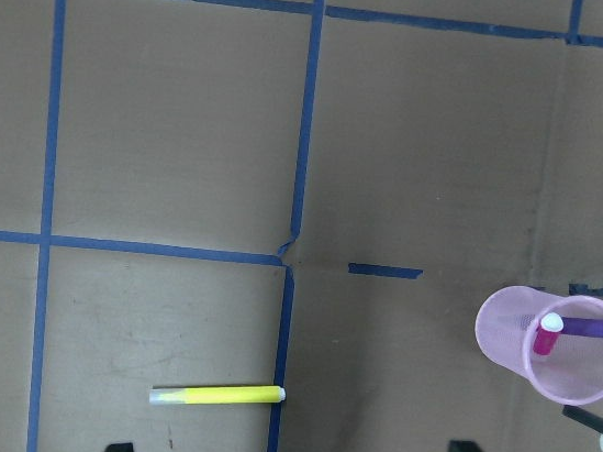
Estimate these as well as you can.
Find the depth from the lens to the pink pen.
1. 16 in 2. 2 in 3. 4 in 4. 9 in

1. 16 in

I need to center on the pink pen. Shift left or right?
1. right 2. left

1. right

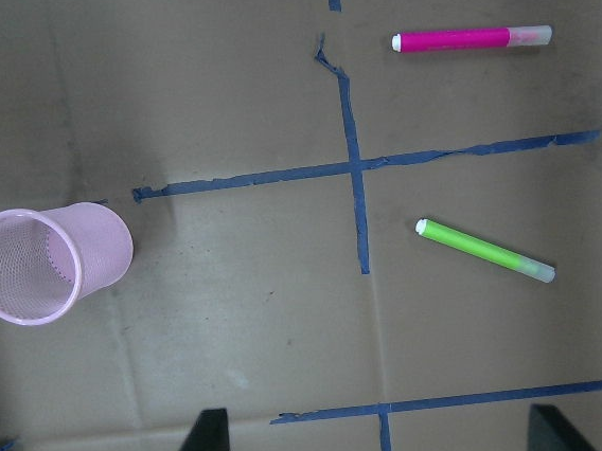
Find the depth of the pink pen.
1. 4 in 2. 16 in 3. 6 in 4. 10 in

2. 16 in

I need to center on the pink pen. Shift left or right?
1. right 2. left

1. right

